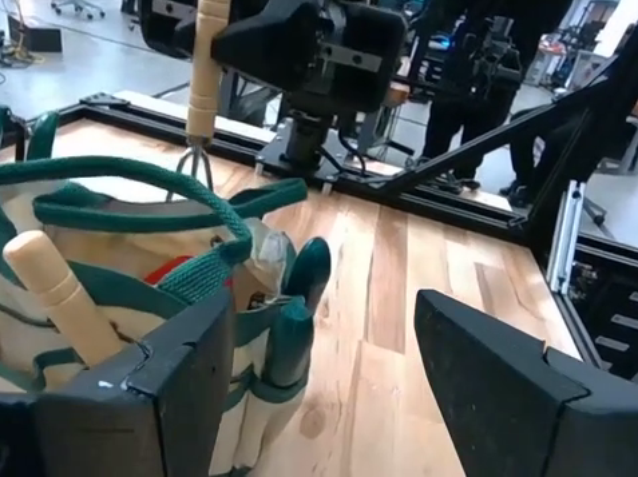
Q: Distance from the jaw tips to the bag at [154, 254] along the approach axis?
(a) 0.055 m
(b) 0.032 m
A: (a) 0.055 m
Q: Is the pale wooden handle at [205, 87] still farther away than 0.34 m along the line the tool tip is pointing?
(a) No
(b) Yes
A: (a) No
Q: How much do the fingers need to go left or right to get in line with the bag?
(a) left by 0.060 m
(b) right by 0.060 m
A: (a) left by 0.060 m
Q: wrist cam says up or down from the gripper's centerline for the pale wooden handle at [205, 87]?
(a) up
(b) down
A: (a) up
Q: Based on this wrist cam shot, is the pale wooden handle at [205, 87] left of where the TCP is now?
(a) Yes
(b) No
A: (a) Yes
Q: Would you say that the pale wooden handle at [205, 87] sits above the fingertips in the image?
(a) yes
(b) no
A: (a) yes
